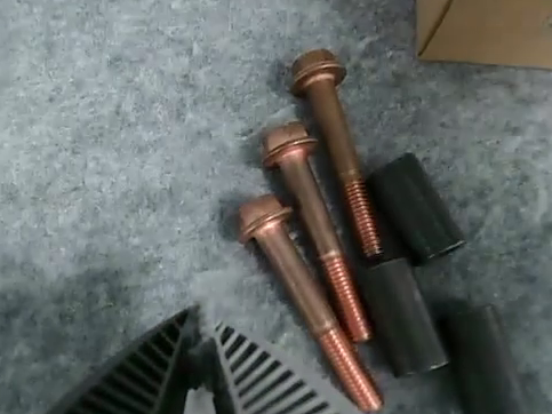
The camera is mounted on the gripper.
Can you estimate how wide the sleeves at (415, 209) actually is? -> 0.017 m
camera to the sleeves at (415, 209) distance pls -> 0.159 m
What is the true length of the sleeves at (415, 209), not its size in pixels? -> 0.033 m
